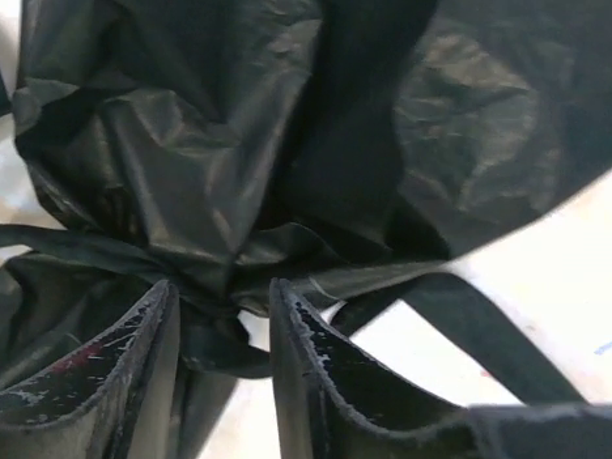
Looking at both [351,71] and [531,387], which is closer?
[351,71]

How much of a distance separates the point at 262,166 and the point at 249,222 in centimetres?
1.9

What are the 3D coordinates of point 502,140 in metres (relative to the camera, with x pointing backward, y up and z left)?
(-0.175, 0.027, -0.058)

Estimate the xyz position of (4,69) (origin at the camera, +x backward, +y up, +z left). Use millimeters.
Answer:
(-222, 67, 127)

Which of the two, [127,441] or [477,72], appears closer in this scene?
[127,441]

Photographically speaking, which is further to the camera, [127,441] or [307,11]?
[307,11]

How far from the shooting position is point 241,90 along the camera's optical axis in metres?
0.18

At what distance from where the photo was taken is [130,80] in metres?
0.18

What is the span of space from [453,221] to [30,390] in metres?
0.14

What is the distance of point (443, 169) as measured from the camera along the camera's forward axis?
17.6cm

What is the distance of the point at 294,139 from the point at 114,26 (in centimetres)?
6.6

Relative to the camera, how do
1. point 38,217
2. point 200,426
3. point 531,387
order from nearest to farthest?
point 200,426 < point 38,217 < point 531,387

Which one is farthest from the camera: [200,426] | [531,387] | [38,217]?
[531,387]

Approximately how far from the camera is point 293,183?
0.18 metres

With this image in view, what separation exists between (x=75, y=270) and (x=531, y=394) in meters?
0.20

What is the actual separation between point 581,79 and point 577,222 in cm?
11.0

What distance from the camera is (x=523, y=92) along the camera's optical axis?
172mm

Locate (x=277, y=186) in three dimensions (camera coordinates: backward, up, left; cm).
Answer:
(-18.9, 1.5, 1.0)

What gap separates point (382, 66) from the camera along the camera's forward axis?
16.5cm

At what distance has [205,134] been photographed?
18.6cm

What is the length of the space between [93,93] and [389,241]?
106 mm

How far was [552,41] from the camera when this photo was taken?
0.17m

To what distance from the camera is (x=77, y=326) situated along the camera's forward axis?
0.18m
